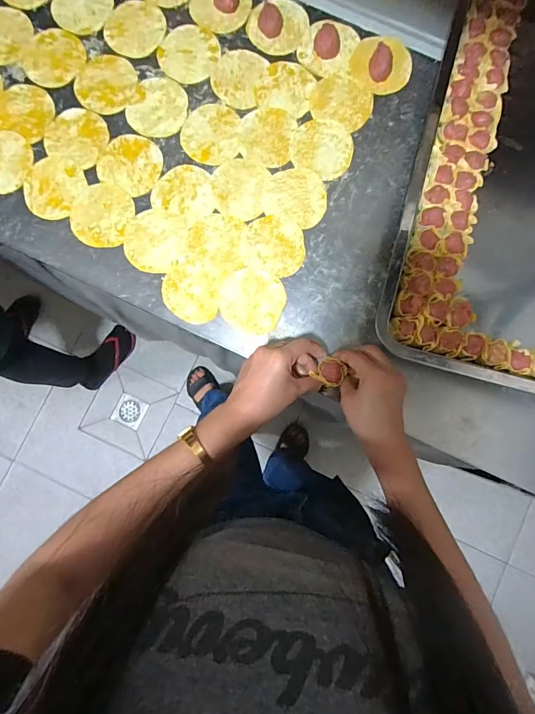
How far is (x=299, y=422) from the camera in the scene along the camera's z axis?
4.239 feet

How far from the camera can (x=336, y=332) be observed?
0.488 metres

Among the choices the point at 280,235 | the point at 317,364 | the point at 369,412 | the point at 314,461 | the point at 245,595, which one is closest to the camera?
the point at 245,595

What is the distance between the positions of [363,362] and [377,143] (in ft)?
1.030

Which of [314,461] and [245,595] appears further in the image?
[314,461]

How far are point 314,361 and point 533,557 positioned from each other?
4.014 ft

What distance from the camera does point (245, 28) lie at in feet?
1.728

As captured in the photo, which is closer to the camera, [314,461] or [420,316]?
[420,316]

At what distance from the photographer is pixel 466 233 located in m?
0.467

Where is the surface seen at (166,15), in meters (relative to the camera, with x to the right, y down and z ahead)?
(-0.137, -0.465, 0.523)

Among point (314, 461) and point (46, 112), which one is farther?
point (314, 461)

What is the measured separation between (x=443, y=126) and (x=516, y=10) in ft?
0.602

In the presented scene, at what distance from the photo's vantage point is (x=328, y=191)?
50.5 centimetres

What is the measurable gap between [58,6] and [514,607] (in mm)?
1765

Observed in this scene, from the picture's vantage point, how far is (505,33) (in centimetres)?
49.2

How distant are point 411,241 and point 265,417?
0.280m

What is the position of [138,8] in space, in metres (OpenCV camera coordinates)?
(-0.176, -0.475, 0.523)

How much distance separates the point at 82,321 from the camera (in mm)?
1234

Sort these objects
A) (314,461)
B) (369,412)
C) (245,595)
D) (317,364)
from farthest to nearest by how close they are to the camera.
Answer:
(314,461)
(317,364)
(369,412)
(245,595)

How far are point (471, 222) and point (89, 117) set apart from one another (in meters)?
0.510

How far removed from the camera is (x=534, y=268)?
0.883 m

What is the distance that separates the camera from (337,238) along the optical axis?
19.61 inches

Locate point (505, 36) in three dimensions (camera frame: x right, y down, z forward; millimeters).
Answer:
(305, -410, 491)
